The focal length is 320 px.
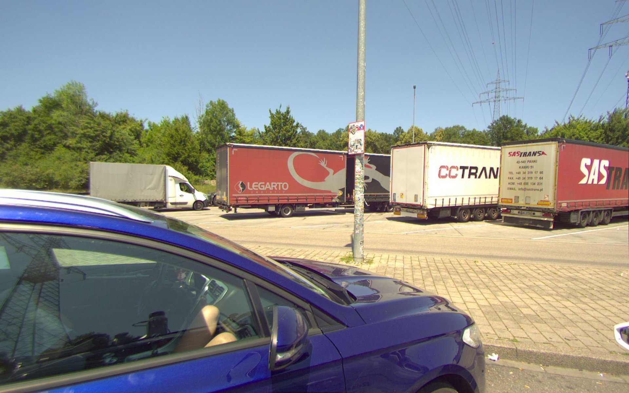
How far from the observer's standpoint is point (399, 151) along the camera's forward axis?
1727 cm

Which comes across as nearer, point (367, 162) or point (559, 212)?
point (559, 212)

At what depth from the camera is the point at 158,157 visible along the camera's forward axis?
37664mm

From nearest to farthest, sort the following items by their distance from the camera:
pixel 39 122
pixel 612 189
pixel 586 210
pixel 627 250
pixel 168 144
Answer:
pixel 627 250 → pixel 586 210 → pixel 612 189 → pixel 168 144 → pixel 39 122

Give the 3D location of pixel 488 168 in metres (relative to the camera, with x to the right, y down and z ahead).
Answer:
(9.79, -1.66, 18.41)

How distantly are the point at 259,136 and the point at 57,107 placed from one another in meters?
26.8

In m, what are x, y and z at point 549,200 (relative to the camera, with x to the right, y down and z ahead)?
(10.39, 0.07, 14.43)

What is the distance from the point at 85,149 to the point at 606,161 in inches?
1816

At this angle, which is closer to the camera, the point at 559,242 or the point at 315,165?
the point at 559,242

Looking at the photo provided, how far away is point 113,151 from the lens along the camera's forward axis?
36566 millimetres

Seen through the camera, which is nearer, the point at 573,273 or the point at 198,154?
the point at 573,273

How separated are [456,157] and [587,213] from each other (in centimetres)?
686

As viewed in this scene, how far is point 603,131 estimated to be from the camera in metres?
35.9

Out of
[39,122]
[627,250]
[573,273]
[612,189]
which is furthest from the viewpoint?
[39,122]

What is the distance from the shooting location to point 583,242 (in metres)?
10.9

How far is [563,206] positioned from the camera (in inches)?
590

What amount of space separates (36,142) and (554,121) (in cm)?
6275

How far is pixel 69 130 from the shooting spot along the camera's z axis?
4233 centimetres

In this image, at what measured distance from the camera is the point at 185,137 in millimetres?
37431

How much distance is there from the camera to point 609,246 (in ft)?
32.6

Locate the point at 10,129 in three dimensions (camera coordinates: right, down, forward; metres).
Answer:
(-35.09, -7.63, 36.93)

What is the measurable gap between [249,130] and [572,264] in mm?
41305

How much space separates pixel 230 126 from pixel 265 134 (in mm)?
6201
